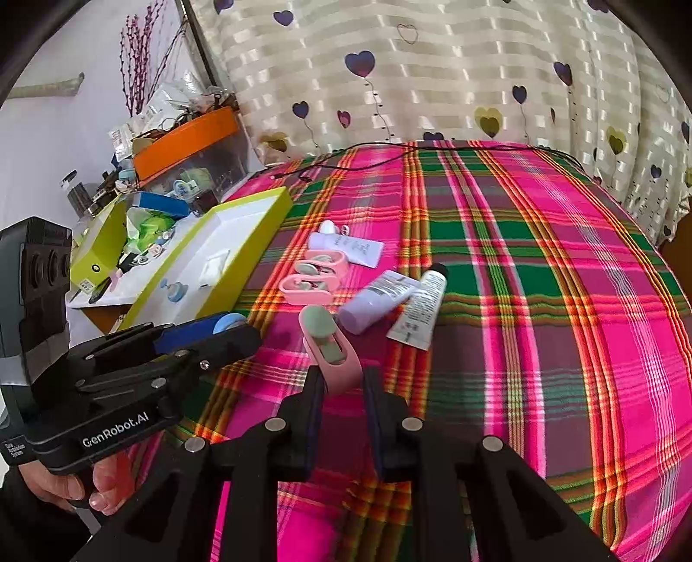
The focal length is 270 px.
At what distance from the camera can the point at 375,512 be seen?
0.350 feet

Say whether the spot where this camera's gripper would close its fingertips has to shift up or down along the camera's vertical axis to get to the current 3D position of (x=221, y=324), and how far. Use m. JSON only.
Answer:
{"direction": "up", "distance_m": 0.024}

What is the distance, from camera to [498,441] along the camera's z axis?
6.3 centimetres

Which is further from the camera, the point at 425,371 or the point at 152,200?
the point at 152,200

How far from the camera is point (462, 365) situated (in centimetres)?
15.3

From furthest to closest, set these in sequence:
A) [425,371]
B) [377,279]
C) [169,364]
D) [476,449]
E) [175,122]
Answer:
[175,122], [377,279], [425,371], [169,364], [476,449]

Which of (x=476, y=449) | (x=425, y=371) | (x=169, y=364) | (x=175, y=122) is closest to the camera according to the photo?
(x=476, y=449)

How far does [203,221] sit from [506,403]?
17.78 inches

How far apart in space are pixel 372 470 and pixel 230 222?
1.355ft

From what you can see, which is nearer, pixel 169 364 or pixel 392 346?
pixel 169 364

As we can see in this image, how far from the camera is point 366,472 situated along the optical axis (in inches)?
4.88

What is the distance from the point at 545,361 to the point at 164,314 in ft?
1.255

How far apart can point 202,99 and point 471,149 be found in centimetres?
59.0

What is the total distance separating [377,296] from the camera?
0.604ft

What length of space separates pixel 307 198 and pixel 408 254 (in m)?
0.220

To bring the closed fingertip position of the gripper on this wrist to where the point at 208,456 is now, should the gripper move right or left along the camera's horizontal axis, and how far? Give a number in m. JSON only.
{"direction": "left", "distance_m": 0.042}

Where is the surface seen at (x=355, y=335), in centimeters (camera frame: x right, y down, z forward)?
(0.9, 2.3, 19.0)

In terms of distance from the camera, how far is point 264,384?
180 mm

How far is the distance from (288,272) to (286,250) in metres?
0.043

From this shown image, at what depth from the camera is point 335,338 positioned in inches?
5.09

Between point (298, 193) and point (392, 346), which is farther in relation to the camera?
point (298, 193)

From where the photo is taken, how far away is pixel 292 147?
0.565m

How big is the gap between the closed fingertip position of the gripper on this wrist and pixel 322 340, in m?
0.022

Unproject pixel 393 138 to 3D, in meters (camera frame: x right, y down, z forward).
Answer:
(0.114, -0.376, 0.511)

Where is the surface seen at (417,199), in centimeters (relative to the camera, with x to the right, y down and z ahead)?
(9.3, -13.1, 30.5)

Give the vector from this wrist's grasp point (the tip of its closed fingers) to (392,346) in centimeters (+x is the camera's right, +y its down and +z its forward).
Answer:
(3.2, -0.8, 4.7)

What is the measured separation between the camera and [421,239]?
24.8 centimetres
